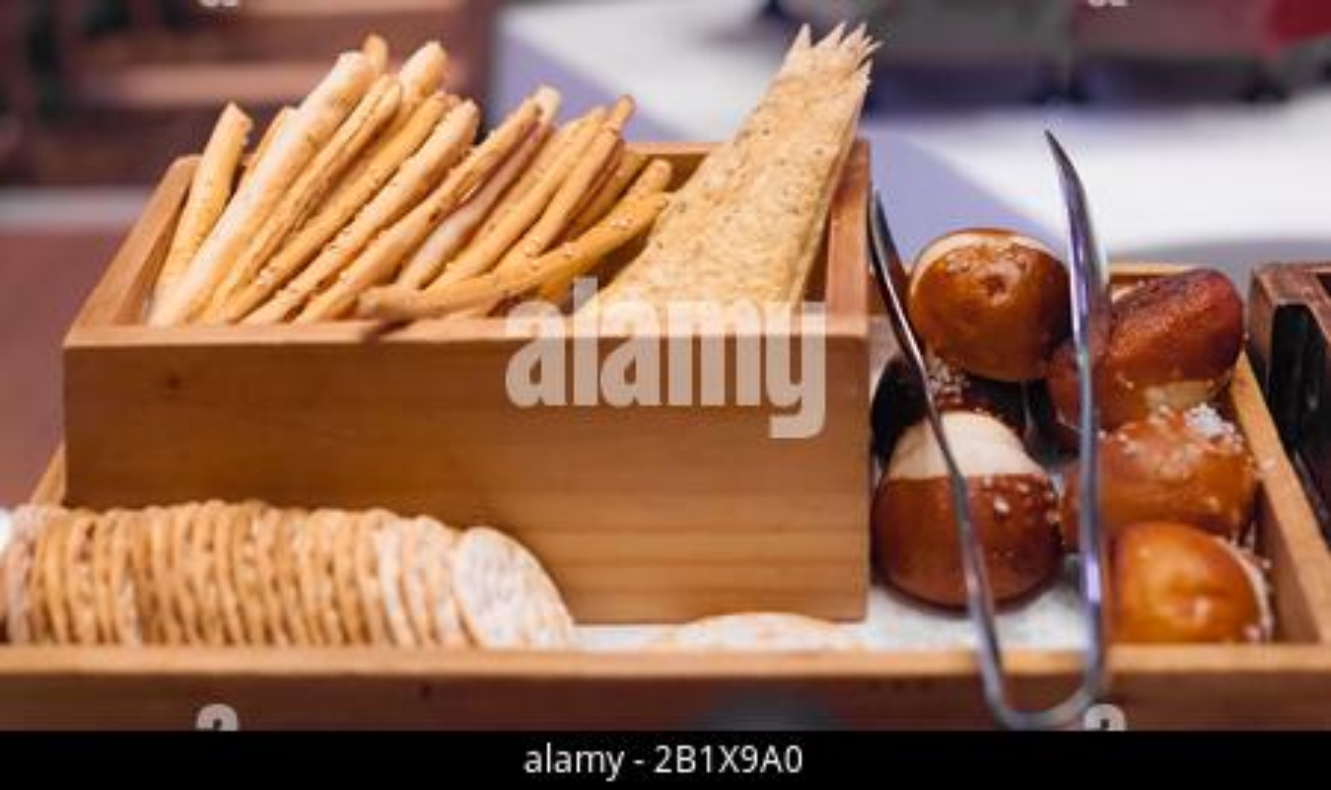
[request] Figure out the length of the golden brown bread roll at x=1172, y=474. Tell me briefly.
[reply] Around 2.5 inches, longest side.
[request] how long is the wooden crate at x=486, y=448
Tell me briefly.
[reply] Maybe 10.7 inches.
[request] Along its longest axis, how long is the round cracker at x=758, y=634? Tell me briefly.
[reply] Approximately 2.7 inches.
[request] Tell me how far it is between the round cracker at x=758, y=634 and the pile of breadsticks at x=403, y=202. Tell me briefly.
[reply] About 8.4 inches.
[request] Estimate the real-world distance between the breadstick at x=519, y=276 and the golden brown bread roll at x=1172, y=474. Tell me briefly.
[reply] Roughly 9.2 inches in a straight line.
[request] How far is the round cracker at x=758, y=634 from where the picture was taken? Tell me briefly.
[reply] About 35.5 inches.
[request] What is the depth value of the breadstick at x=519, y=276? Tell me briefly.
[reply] About 37.7 inches.
